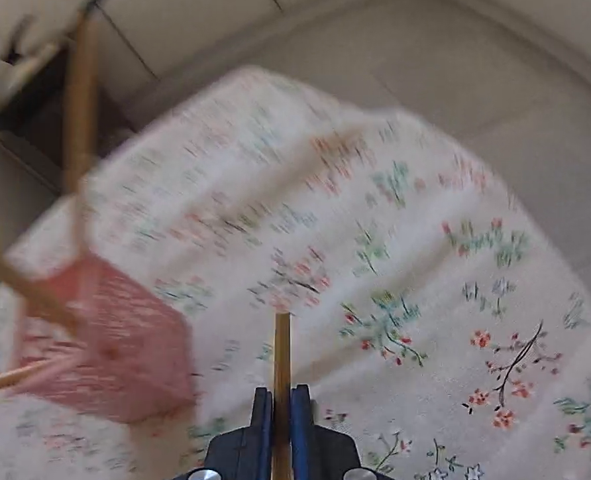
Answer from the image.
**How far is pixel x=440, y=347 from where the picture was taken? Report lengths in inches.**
About 8.2 in.

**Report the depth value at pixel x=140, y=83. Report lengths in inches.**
About 43.0 in.

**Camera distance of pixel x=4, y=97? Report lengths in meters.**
About 0.695 m.

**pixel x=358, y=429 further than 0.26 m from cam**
Nope.

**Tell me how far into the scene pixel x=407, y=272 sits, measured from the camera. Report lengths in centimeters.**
About 24.2 cm.

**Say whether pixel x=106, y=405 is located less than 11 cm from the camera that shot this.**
Nope.

